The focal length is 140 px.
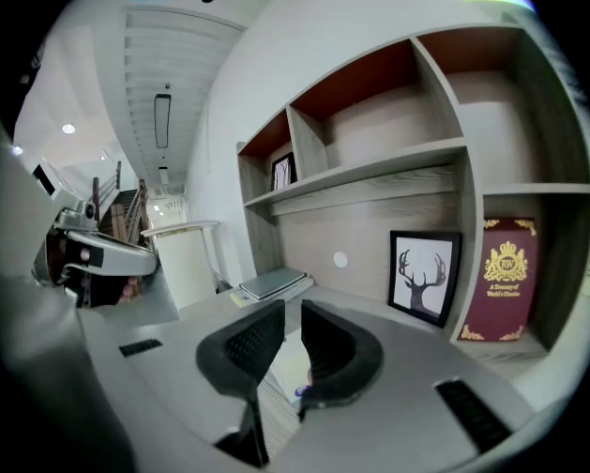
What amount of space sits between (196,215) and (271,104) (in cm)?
257.2

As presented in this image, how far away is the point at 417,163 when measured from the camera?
7.50 inches

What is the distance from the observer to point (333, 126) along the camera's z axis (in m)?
0.338

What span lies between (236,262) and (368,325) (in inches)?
42.03

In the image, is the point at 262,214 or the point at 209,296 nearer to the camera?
the point at 262,214

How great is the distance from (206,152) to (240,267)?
1.341m

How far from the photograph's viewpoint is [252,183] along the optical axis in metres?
0.547

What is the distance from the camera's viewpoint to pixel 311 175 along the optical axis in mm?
325

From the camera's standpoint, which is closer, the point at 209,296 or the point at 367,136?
the point at 367,136

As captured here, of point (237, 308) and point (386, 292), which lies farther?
point (237, 308)

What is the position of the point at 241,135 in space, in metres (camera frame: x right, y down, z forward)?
(-0.323, -0.607, 0.714)

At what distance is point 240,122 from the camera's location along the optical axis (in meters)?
0.698

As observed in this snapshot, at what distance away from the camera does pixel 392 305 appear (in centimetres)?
30.7

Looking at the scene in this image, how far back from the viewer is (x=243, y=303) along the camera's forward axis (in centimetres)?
41.5

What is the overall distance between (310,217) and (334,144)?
0.786 ft

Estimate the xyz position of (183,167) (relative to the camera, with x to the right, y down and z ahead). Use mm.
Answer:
(-2970, -1818, 2956)

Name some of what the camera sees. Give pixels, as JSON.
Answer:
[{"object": "pack", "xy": [288, 367]}]

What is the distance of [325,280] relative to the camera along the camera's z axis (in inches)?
18.96
